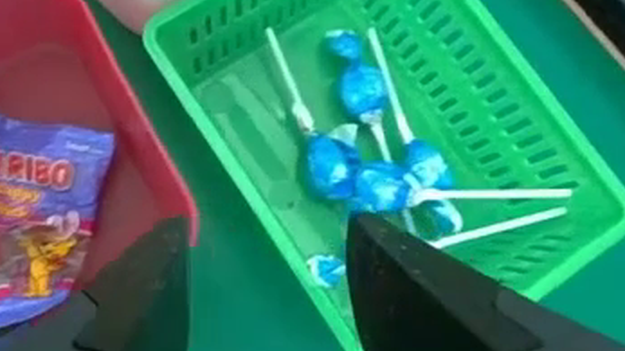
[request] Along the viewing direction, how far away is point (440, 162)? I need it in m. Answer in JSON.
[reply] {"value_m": 0.248}
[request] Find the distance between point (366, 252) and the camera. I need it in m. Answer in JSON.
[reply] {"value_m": 0.097}
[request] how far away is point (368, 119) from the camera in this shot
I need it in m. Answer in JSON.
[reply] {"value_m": 0.253}
